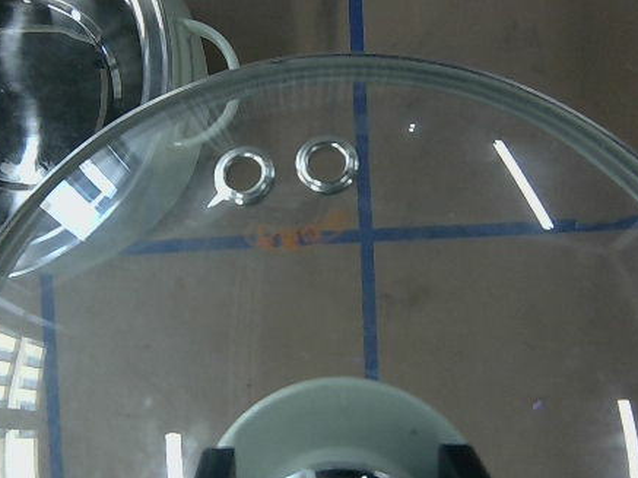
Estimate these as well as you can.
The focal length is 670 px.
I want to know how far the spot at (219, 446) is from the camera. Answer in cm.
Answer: 15.6
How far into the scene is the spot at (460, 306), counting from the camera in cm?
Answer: 49.1
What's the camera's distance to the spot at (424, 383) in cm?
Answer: 47.9
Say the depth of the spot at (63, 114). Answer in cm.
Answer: 45.2
